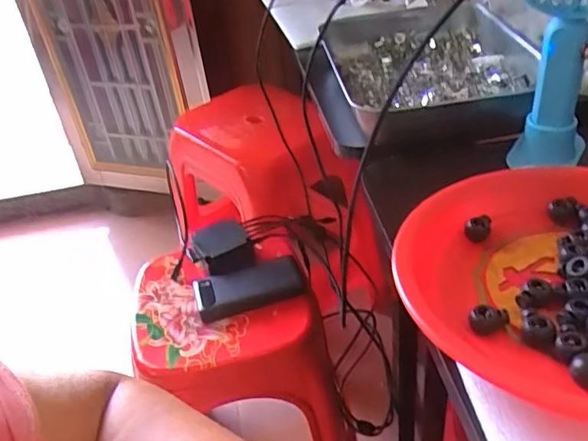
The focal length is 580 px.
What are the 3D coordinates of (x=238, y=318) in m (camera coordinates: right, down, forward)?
(-0.077, 0.136, 0.797)

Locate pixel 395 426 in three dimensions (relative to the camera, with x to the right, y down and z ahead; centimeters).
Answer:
(14.8, 29.9, 83.8)

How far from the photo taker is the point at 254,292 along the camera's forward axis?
81.6cm

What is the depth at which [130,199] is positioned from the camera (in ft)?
5.419

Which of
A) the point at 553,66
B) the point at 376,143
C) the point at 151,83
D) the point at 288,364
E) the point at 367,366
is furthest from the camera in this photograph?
the point at 151,83

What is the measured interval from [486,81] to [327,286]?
1.906ft

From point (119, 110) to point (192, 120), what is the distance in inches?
15.25

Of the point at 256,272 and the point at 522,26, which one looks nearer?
the point at 522,26

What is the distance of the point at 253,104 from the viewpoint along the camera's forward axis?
43.98 inches

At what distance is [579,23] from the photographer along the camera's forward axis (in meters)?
0.427

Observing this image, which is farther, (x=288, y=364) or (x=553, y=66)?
(x=288, y=364)

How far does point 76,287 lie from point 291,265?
1.074 metres

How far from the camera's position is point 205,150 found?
3.529ft

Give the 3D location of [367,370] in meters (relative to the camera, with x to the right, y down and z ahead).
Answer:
(0.149, 0.305, 1.175)

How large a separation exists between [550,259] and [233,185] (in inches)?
30.70

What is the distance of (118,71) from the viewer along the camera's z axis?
1.382m

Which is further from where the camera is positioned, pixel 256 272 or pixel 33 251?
pixel 33 251

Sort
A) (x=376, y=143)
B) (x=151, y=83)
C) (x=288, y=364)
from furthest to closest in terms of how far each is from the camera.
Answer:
(x=151, y=83)
(x=288, y=364)
(x=376, y=143)

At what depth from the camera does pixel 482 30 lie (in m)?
0.681

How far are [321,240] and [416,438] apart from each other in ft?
1.163

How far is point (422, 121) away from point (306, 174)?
0.589m

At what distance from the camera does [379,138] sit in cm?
53.0

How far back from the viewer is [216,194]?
1.459 metres
